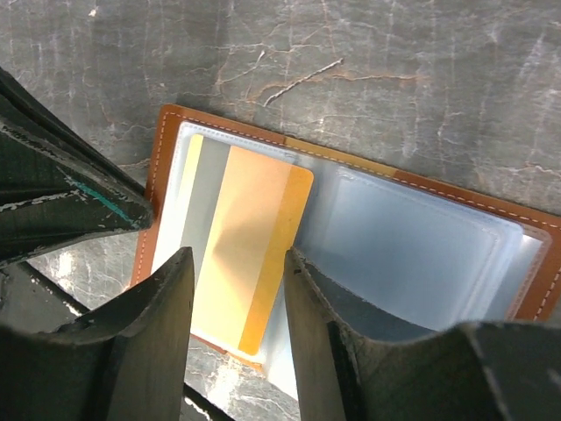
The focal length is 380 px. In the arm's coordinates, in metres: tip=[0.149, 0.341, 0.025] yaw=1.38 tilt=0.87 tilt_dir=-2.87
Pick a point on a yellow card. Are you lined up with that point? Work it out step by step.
Yellow card: at (252, 237)
Spot straight below the gripper: (249, 249)
Offset right in the image ≈ 0.001 m
Offset up in the image ≈ 0.005 m
Image right, in the arm's axes = (cos(yaw), sin(yaw)) = (cos(1.38), sin(1.38)) = (0.190, 0.982)
Image up, in the arm's axes = (-sin(yaw), cos(yaw)) = (-0.982, 0.190)
Move = offset right * image right + offset up * image up = 0.001 * (0.190, 0.982) + 0.005 * (-0.982, 0.190) = (-0.005, 0.002) m
Goal = tip + move = (0.149, 0.341) + (-0.005, 0.002) = (0.144, 0.343) m
Length of the move = sqrt((-0.005)^2 + 0.002^2) = 0.005 m
Lined up (within 0.02 m)? 0.005 < 0.02, so yes
